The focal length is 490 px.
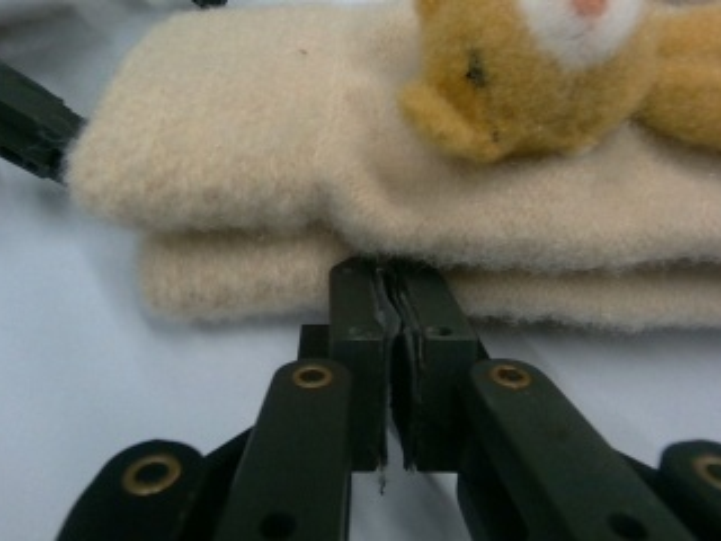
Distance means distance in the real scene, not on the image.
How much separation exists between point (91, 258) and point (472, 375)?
112 mm

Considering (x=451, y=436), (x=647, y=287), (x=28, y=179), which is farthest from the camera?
(x=28, y=179)

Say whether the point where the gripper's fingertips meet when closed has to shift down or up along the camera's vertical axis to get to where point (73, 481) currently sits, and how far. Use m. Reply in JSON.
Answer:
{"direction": "down", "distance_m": 0.039}

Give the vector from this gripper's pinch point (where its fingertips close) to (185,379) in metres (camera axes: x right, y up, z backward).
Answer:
(-0.045, -0.020, -0.002)

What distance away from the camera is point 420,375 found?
0.244 feet

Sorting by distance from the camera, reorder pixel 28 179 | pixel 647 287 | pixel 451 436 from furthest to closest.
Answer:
pixel 28 179 > pixel 647 287 > pixel 451 436

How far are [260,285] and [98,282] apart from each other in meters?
0.06

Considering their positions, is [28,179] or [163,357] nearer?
[163,357]

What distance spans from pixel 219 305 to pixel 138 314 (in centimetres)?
3.9

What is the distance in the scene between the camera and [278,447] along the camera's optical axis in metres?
0.06

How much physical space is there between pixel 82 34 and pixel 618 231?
0.20m

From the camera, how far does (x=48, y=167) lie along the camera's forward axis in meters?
0.12

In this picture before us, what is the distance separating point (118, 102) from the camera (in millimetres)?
93

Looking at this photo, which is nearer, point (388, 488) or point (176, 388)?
point (388, 488)

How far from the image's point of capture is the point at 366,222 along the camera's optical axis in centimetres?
8.8

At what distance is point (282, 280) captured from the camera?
9.7 centimetres

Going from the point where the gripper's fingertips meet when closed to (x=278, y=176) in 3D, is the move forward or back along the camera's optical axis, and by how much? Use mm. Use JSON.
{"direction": "back", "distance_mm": 27}

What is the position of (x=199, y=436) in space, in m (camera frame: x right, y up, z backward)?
(-0.032, -0.033, -0.096)

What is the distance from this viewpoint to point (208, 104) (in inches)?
3.66

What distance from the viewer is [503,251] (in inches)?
3.47

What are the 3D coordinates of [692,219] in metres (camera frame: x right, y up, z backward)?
(0.058, 0.009, -0.087)

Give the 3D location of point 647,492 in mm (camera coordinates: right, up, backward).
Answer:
(29, -23, -51)

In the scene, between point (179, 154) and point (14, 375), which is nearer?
point (179, 154)

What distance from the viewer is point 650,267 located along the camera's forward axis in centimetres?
9.6

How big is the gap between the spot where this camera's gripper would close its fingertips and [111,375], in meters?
0.07

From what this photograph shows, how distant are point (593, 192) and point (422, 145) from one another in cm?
3.3

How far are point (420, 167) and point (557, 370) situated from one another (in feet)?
0.15
